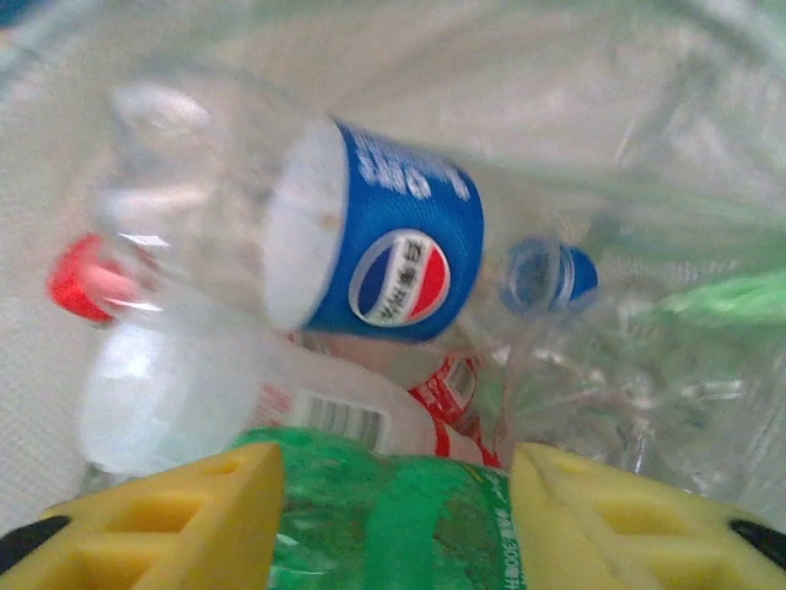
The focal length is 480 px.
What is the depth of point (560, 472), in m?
0.08
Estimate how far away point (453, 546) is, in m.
0.12
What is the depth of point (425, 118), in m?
0.15
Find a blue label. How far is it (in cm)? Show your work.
Position in the image: (408, 264)
Edge pixels: (386, 338), (416, 152)
Apparent size = √((416 − 386)² + (338 − 152)²) = 188 px
Actual size ≈ 4.9 cm
Depth = focal length × actual size ÷ apparent size = 480 × 4.9 ÷ 188 = 12.5 cm
